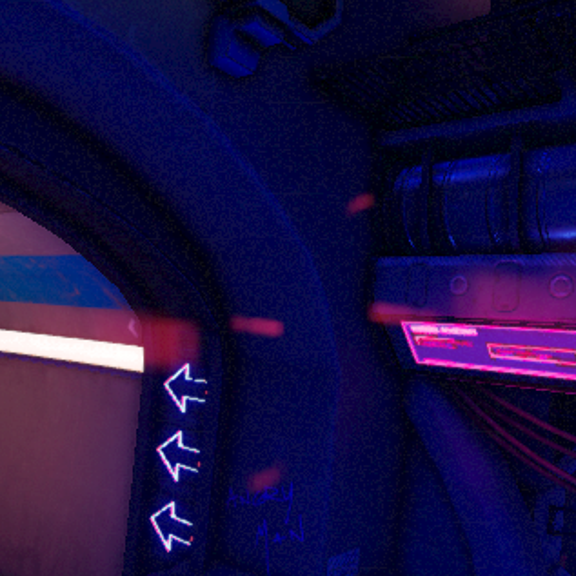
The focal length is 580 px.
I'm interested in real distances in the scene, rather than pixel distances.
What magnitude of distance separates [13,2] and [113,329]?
8.95 m

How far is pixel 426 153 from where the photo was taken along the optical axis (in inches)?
383

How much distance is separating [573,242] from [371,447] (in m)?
4.90

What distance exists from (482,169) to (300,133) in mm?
3008

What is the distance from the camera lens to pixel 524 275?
8.42m

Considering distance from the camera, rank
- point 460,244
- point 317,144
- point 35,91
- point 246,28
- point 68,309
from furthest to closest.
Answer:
point 68,309 → point 460,244 → point 317,144 → point 35,91 → point 246,28

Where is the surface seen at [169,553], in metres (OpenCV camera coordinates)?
(-2.41, 5.48, 11.79)

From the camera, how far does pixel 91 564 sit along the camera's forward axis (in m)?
14.3

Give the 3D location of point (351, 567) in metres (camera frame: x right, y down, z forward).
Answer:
(1.14, 4.98, 9.98)

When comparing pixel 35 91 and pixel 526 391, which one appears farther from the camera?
pixel 526 391

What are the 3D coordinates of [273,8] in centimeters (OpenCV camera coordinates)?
(-15, -328, 711)

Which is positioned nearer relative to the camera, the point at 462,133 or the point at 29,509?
the point at 462,133

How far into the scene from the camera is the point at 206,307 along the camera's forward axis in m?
10.9

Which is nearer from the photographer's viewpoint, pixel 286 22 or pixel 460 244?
pixel 286 22

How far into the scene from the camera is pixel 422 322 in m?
9.66

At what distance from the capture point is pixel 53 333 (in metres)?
15.7

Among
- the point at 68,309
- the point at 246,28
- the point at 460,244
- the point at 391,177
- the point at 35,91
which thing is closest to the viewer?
the point at 246,28

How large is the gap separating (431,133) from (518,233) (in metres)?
2.23

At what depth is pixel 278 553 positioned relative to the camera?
10001 millimetres

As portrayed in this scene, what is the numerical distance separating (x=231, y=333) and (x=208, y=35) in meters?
5.44

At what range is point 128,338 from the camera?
13903mm

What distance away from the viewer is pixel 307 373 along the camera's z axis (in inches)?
398

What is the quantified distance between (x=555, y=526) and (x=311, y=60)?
10.6 m
